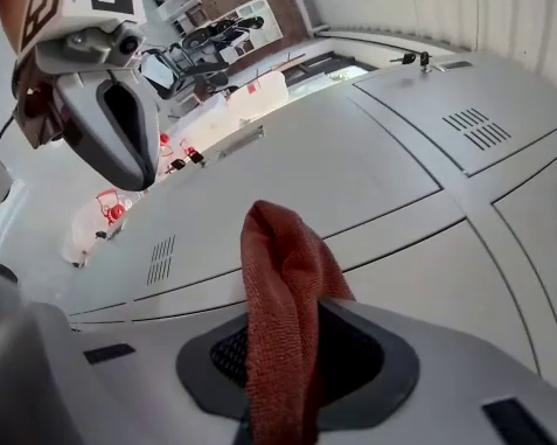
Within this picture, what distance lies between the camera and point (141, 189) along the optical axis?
0.12 m

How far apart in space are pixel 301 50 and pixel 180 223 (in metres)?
3.94

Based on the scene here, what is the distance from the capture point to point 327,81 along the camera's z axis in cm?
195.6

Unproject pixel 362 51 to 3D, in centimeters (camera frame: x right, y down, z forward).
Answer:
(109.6, -235.9, 162.6)

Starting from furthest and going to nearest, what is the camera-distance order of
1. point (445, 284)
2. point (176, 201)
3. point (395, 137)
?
1. point (176, 201)
2. point (395, 137)
3. point (445, 284)

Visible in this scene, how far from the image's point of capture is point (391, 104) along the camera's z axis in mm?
179

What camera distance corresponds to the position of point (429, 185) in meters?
0.12

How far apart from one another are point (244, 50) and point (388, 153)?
423.1cm

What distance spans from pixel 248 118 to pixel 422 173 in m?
1.51

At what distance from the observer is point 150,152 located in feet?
0.40

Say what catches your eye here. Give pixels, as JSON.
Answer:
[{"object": "cloth", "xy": [276, 319]}]

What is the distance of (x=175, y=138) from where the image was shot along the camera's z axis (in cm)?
116.1

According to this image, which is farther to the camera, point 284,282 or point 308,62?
point 308,62

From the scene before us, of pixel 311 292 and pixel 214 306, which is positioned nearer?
pixel 311 292

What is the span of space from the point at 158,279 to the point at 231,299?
0.479ft

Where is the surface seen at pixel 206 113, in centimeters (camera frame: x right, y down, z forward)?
(-56.7, -80.4, 116.2)

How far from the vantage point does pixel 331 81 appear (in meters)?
1.91

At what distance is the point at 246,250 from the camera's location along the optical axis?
10.9 centimetres
